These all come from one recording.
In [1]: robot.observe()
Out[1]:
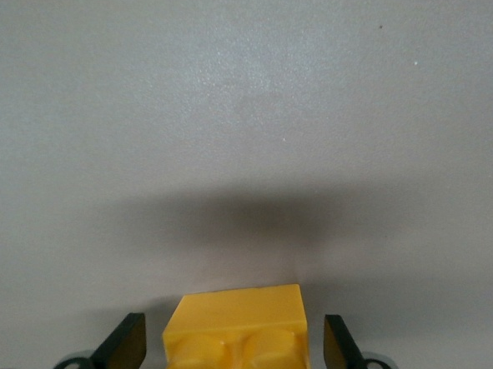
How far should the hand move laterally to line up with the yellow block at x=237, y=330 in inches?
Estimate: 0.1 inches right.
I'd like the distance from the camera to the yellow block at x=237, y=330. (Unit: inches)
The camera is 5.3 inches from the yellow block at x=237, y=330.
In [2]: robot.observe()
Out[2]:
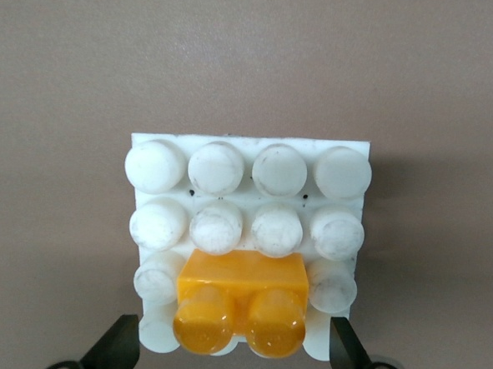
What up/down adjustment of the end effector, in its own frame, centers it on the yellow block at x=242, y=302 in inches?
Move 0.6 inches up.
